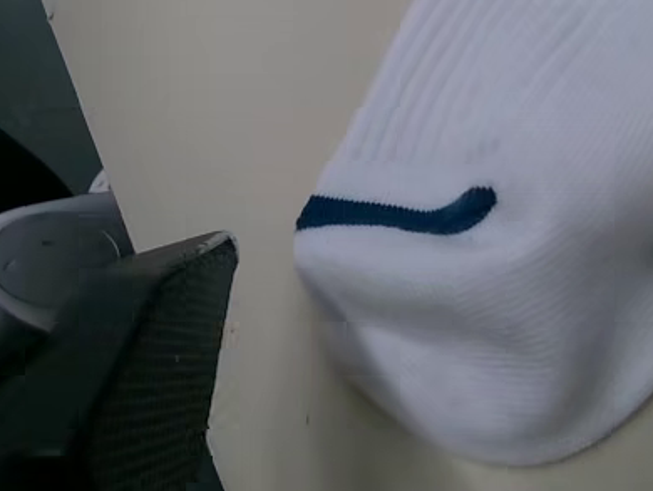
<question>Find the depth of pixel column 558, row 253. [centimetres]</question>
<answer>9.3</answer>
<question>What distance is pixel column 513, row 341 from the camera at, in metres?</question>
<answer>0.098</answer>
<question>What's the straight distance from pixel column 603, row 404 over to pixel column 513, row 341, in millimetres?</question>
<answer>17</answer>
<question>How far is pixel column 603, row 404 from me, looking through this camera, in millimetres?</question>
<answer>99</answer>
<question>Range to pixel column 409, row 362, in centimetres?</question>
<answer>11.1</answer>
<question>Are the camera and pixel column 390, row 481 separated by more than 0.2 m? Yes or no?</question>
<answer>No.</answer>
